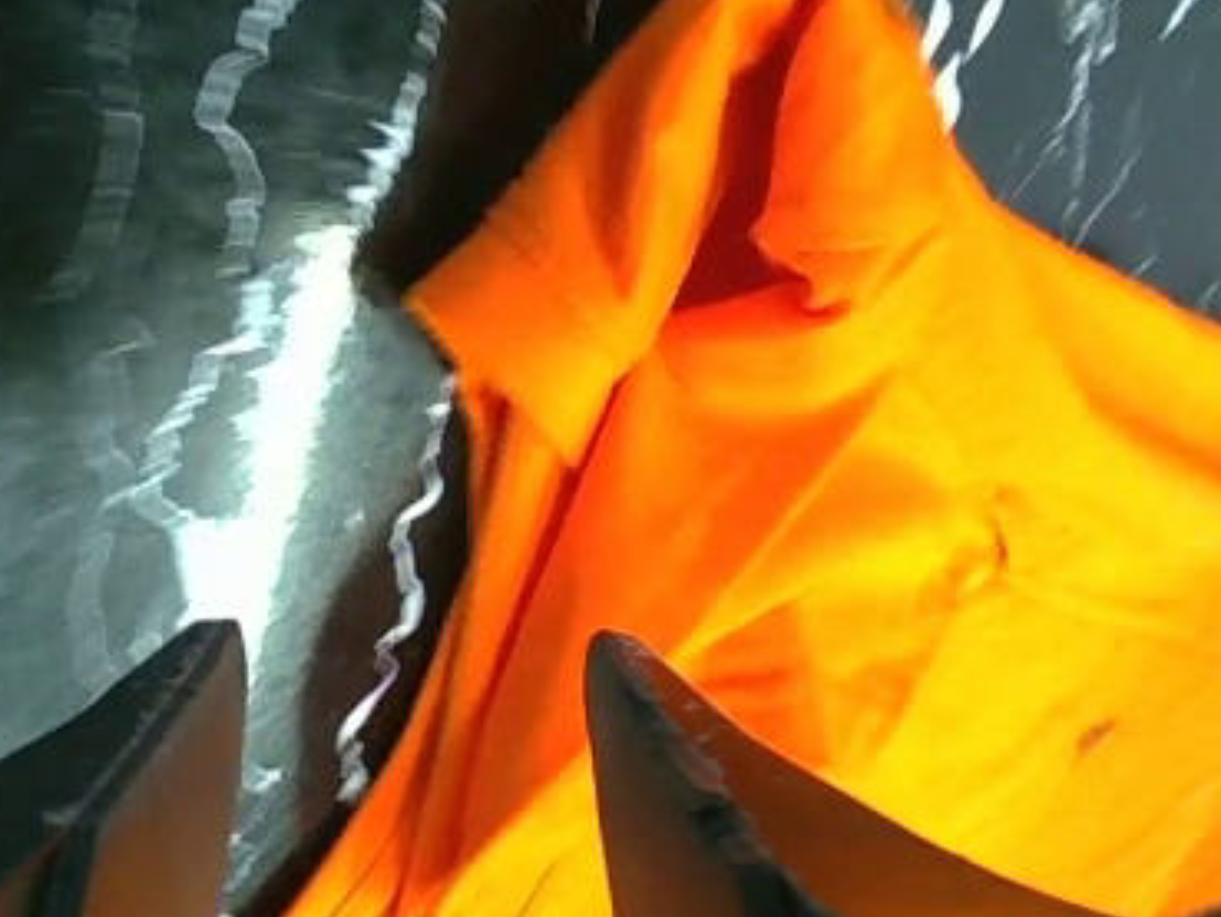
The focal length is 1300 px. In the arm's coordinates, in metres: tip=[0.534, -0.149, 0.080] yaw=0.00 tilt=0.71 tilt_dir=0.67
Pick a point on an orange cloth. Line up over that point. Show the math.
Orange cloth: at (1027, 551)
Going straight down, the gripper lands at: (199, 462)
Offset right in the picture ≈ 0.212 m
Offset up in the picture ≈ -0.071 m
Picture right, in the arm's axes = (cos(yaw), sin(yaw)) = (cos(0.00), sin(0.00)) = (1.000, 0.000)
Picture up, in the arm's axes = (-sin(yaw), cos(yaw)) = (0.000, 1.000)
Move = offset right × picture right + offset up × picture up = 0.212 × (1.000, 0.000) + (-0.071) × (0.000, 1.000) = (0.212, -0.071) m
Target = tip + move = (0.534, -0.149) + (0.212, -0.071) = (0.746, -0.220) m
Distance to move = √(0.212² + (-0.071)²) = 0.224 m
Lined up before moving (within 0.02 m)? 0.224 ≥ 0.02, so no
